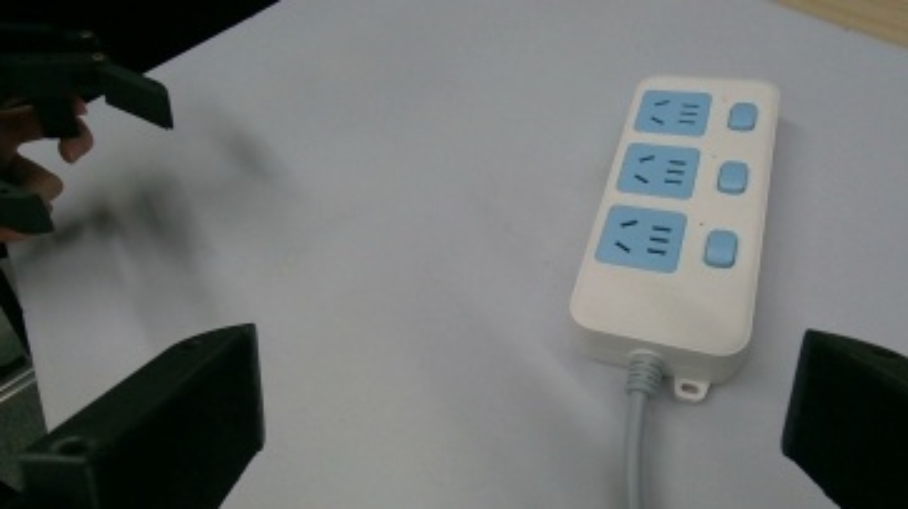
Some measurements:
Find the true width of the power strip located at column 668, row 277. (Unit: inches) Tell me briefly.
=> 2.6 inches or so.
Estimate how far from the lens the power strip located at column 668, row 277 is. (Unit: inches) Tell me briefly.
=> About 8.7 inches from the camera.
